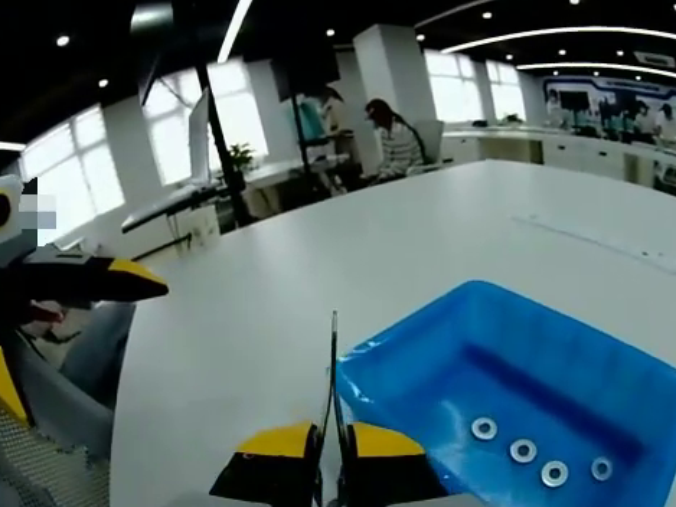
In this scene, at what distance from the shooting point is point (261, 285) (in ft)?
1.23

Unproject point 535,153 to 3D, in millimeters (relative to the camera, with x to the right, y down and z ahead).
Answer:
(2505, -1321, 3120)

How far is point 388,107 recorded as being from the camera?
1.99 metres

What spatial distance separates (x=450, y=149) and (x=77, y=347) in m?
3.44

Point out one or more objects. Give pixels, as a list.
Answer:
- tweezers (333, 359)

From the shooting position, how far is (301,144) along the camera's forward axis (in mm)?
1775

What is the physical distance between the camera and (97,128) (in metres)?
2.98

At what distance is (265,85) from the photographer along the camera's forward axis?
395.8cm

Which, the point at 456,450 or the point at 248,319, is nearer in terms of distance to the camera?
the point at 456,450

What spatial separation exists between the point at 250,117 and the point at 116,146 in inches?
78.82

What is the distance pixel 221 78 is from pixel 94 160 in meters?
2.16

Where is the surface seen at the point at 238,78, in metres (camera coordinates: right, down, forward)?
(-1.418, -2.601, 3.748)

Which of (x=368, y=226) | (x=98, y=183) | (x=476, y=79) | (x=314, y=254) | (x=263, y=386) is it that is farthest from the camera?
(x=476, y=79)

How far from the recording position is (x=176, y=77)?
3.33 m

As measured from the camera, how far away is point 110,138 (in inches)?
122.97

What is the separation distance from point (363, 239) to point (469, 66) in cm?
631.7

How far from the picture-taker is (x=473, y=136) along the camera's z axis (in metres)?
2.68

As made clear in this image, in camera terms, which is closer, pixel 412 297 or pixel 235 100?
pixel 412 297
